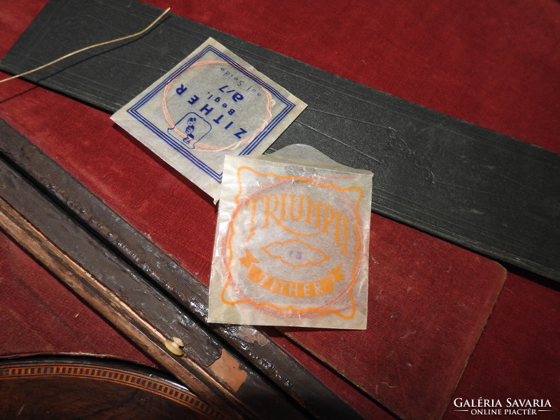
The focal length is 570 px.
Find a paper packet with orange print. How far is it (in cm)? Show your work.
Location: (292, 241)
Edges: (285, 324), (300, 145)
Size in the image = sqrt((300 - 285)^2 + (324 - 145)^2) = 180 px
Real size ≈ 9.2 cm
Distance = focal length * real size / size in the image = 570 * 9.2 / 180 = 29.1 cm
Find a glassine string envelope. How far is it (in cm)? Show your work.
Location: (209, 113)
Edges: (122, 127), (303, 102)
Size in the image = sqrt((303 - 122)^2 + (127 - 102)^2) = 183 px
Real size ≈ 10.3 cm
Distance = focal length * real size / size in the image = 570 * 10.3 / 183 = 32.1 cm
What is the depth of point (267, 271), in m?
0.287
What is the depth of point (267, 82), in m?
0.335
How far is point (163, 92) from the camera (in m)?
0.326
